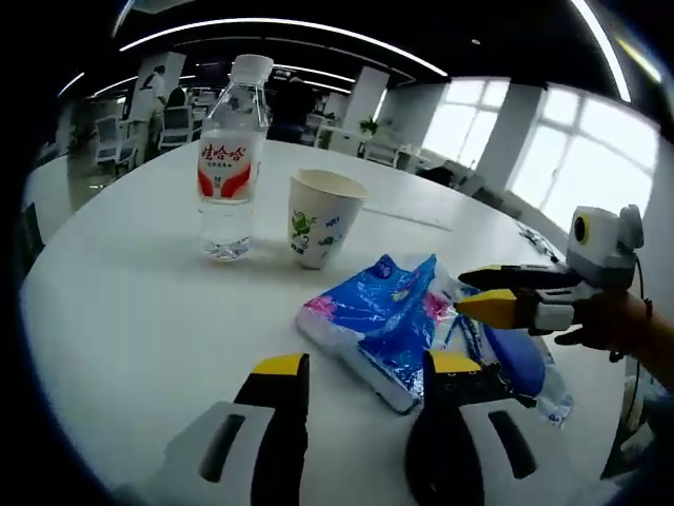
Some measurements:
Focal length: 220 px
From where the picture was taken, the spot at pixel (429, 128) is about 3.8m away.
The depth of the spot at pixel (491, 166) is 2.5m.
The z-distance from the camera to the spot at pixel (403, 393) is 0.1m.
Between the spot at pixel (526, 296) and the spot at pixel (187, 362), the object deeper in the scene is the spot at pixel (526, 296).
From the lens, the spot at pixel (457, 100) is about 3.0m away.
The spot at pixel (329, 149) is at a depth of 2.7m.
